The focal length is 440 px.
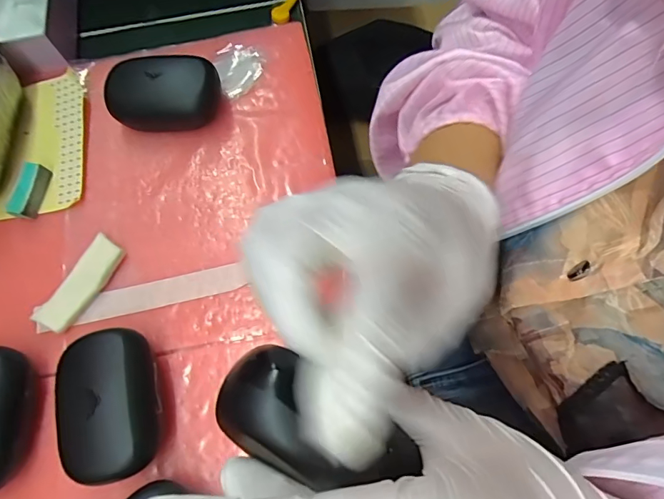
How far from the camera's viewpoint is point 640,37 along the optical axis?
0.166 meters

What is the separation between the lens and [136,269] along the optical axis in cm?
31.1

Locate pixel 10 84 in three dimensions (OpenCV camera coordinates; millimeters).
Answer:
(-248, -127, 339)

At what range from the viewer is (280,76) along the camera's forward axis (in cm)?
36.9

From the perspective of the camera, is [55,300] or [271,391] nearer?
[271,391]

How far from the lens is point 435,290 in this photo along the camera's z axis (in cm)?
15.7

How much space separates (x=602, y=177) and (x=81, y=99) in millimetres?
369

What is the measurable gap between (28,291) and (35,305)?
0.012 meters

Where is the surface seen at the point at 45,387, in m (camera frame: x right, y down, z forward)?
(-0.188, 0.091, 0.289)

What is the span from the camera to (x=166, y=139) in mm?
349

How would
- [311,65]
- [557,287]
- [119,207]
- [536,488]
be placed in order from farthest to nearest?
[311,65] > [119,207] > [557,287] > [536,488]

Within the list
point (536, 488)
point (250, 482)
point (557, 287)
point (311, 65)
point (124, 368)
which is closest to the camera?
point (536, 488)

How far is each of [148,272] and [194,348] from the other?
0.214 ft

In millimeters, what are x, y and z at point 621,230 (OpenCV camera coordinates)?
(126, -8, 191)

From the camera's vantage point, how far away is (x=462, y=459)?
0.447 feet

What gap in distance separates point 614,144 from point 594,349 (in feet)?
0.284

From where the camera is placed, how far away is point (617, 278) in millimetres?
179

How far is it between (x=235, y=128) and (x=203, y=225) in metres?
0.086

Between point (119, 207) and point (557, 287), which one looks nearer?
point (557, 287)

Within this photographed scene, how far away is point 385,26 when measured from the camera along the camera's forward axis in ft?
1.820

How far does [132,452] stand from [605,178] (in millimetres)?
272

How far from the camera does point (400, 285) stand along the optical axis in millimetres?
148

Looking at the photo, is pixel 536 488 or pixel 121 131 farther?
pixel 121 131
